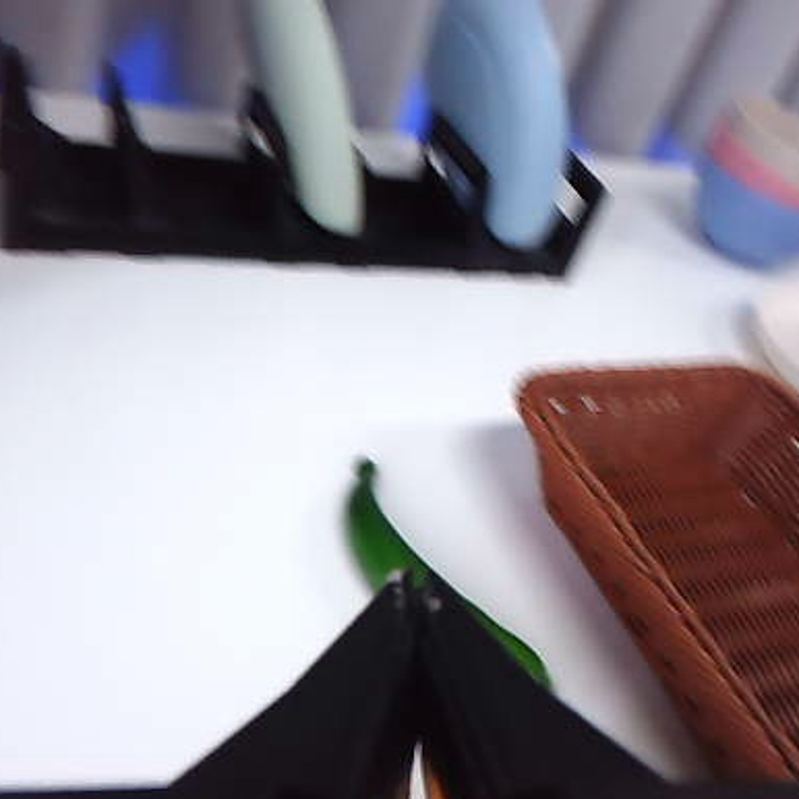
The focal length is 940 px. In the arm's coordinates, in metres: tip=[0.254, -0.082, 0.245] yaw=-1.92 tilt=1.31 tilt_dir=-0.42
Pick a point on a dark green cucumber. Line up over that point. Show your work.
Dark green cucumber: pixel (390, 539)
Going straight down, the gripper lands: below the image
Error right in the image ≈ 0.043 m
Error up in the image ≈ 0.220 m
Image right, in the arm's axes = (cos(yaw), sin(yaw)) = (cos(-1.92), sin(-1.92)) = (-0.342, -0.940)
Image up, in the arm's axes = (-sin(yaw), cos(yaw)) = (0.940, -0.342)
Move = error right · image right + error up · image up = 0.043 · (-0.342, -0.940) + 0.220 · (0.940, -0.342) = (0.192, -0.116) m
Goal = tip + move = (0.254, -0.082) + (0.192, -0.116) = (0.446, -0.198) m
Distance to move = √(0.192² + (-0.116)²) = 0.224 m
Lined up already (within 0.02 m)? 0.224 ≥ 0.02, so no
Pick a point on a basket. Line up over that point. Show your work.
Basket: pixel (793, 578)
Going straight down, the gripper lands: below the image
Error right in the image ≈ 0.265 m
Error up in the image ≈ 0.261 m
Image right, in the arm's axes = (cos(yaw), sin(yaw)) = (cos(-1.92), sin(-1.92)) = (-0.342, -0.940)
Image up, in the arm's axes = (-sin(yaw), cos(yaw)) = (0.940, -0.342)
Move = error right · image right + error up · image up = 0.265 · (-0.342, -0.940) + 0.261 · (0.940, -0.342) = (0.155, -0.338) m
Goal = tip + move = (0.254, -0.082) + (0.155, -0.338) = (0.409, -0.420) m
Distance to move = √(0.155² + (-0.338)²) = 0.372 m
Lined up already (within 0.02 m)? 0.372 ≥ 0.02, so no
